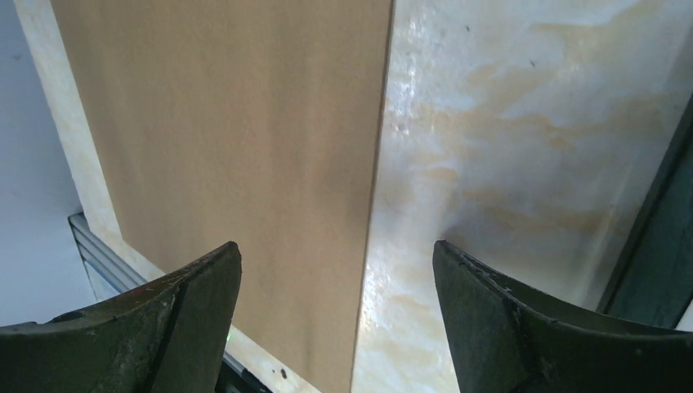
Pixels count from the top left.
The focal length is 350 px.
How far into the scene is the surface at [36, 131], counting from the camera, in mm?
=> Depth: 419 millimeters.
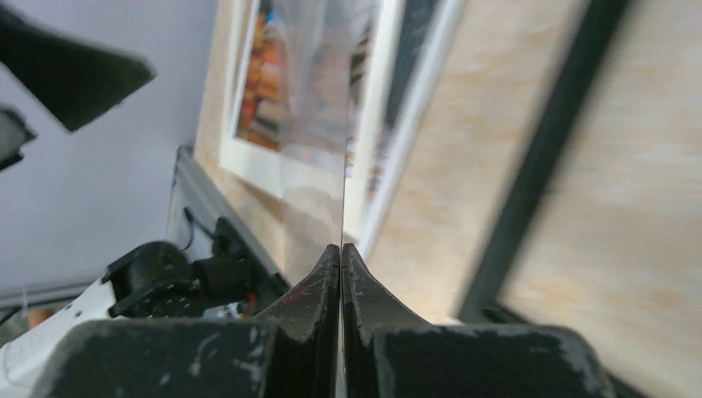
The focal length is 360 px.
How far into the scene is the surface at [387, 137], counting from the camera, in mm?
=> Depth: 294 millimeters.
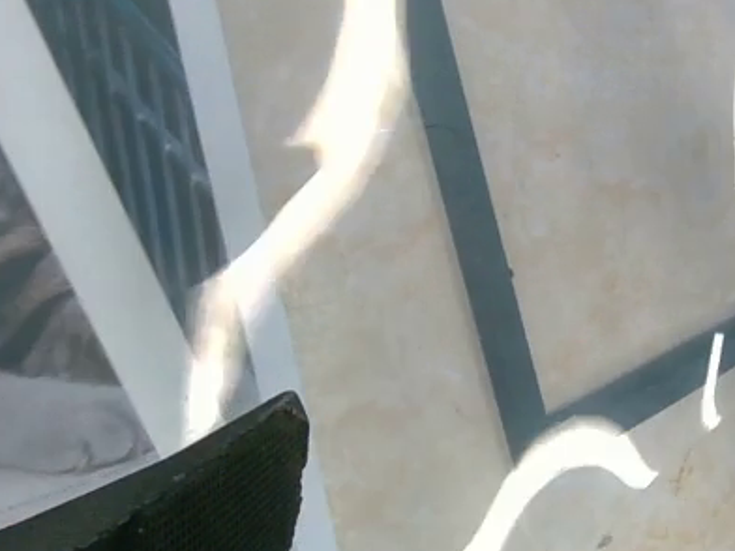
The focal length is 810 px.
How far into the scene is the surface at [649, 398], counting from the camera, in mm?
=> Depth: 418 millimeters.
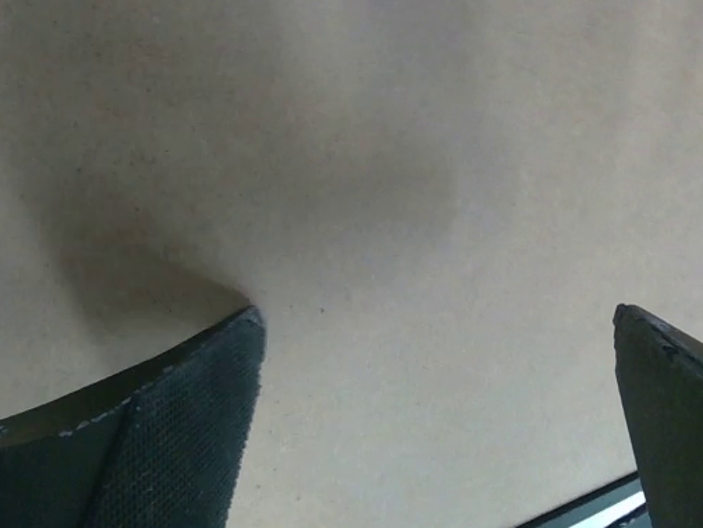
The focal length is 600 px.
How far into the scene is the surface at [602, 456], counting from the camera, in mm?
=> Depth: 306 millimeters.
